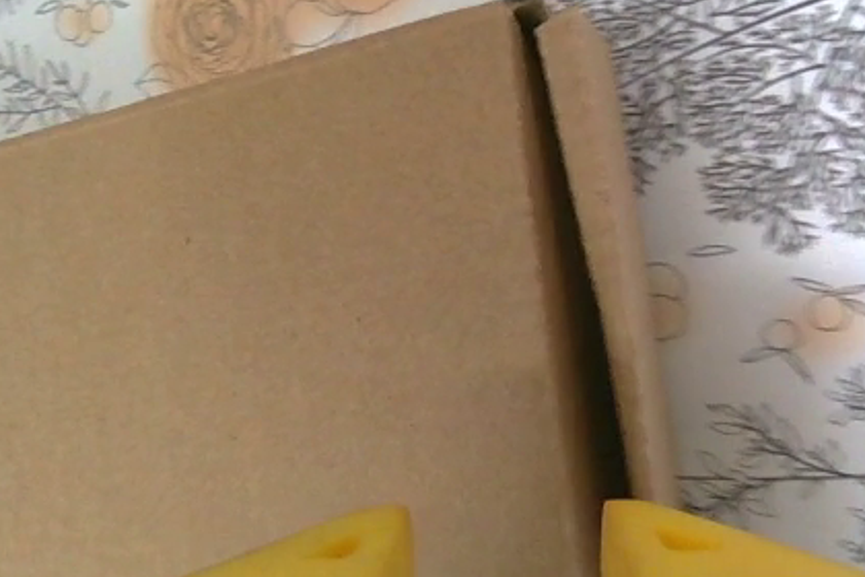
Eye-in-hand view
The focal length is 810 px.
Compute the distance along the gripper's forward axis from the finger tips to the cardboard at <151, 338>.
53 millimetres
